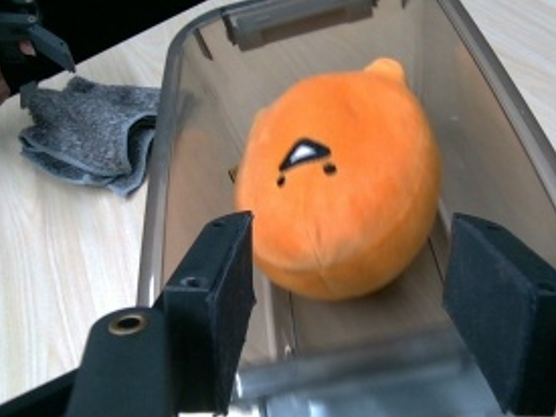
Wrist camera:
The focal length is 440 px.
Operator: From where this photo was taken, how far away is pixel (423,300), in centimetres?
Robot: 26.9 centimetres.
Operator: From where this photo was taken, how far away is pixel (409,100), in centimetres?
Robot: 24.0 centimetres.
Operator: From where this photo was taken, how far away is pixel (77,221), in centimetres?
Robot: 39.4 centimetres.
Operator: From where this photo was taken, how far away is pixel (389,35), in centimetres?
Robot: 28.9 centimetres.
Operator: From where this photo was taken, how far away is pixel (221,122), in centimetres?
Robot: 30.3 centimetres.
